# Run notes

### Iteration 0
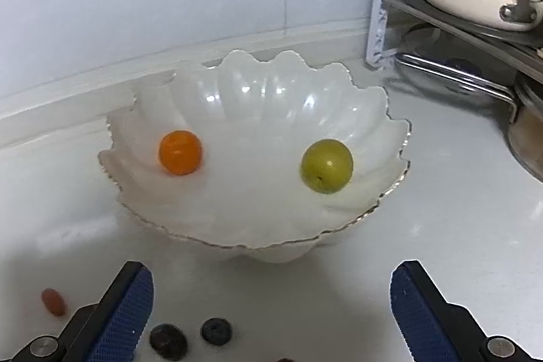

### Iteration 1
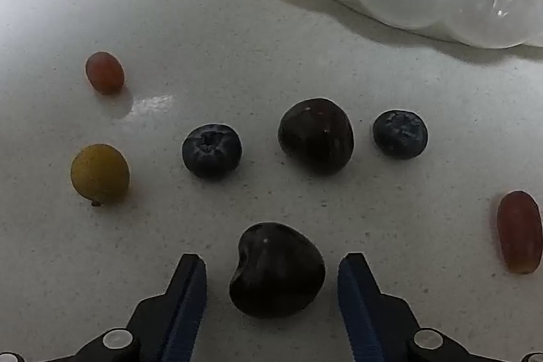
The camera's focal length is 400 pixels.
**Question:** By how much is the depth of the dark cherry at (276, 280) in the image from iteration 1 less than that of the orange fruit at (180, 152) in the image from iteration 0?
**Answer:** 268 mm.

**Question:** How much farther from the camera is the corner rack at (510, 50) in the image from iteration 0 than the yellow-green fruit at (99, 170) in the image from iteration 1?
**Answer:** 235 mm.

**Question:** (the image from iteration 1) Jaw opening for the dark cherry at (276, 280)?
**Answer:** Approx. 25 mm.

